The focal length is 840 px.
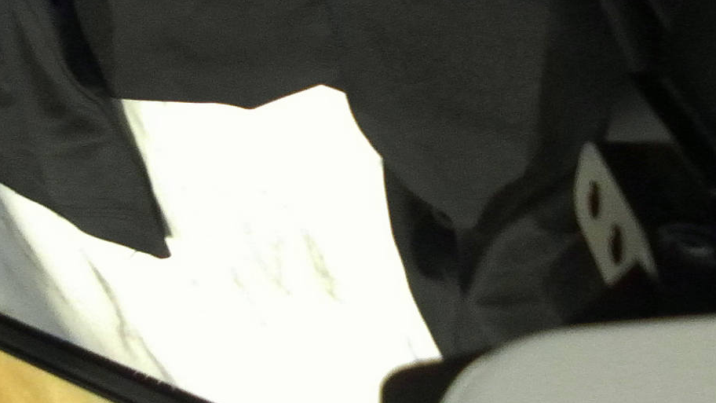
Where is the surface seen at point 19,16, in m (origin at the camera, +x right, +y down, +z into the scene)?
(-0.123, -0.067, 0.306)

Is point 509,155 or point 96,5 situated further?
point 96,5

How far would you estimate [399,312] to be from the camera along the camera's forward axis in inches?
13.74

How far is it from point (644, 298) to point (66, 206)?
335 millimetres

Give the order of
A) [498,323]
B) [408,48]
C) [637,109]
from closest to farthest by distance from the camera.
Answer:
1. [637,109]
2. [408,48]
3. [498,323]

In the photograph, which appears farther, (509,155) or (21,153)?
(21,153)

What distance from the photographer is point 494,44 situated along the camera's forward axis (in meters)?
0.203

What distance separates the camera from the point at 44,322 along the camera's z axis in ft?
1.705

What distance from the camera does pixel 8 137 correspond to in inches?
15.79

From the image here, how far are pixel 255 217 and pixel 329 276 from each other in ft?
0.127

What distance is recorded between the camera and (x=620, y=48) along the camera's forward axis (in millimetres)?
188

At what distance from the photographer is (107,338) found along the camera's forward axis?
49.1cm

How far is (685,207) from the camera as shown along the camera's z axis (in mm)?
125

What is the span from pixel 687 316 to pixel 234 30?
207 millimetres

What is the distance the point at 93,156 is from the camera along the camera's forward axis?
14.20 inches

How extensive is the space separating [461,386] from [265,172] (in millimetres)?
260

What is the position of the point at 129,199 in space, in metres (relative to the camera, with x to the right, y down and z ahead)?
(-0.101, -0.001, 0.380)

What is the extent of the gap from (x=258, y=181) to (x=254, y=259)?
0.159 feet

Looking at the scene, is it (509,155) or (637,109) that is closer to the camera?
(637,109)

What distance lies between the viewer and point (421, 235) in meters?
0.270

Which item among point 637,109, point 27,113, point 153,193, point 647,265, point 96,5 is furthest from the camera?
point 153,193

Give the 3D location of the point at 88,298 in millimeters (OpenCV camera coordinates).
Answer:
(-148, 53, 475)

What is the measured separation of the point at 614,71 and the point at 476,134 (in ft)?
0.133
